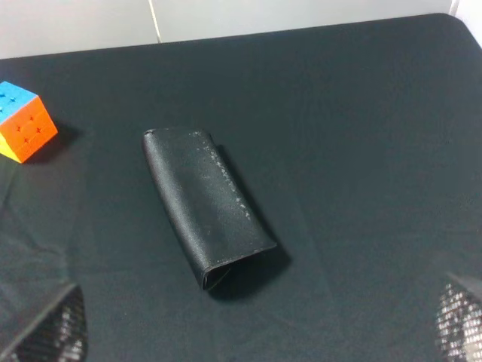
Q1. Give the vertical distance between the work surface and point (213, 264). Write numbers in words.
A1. three centimetres

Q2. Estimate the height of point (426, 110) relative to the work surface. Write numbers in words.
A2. zero centimetres

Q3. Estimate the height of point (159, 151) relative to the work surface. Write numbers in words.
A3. three centimetres

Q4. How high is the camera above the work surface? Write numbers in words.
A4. thirty-five centimetres

